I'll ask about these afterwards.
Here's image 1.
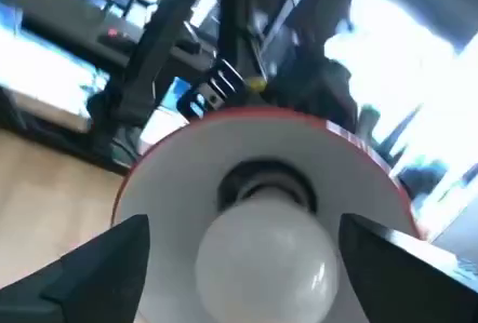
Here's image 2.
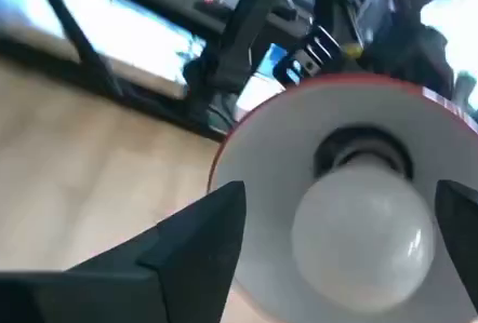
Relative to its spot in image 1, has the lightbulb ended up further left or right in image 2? Right
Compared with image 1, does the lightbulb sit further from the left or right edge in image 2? Left
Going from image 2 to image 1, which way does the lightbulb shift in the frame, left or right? Left
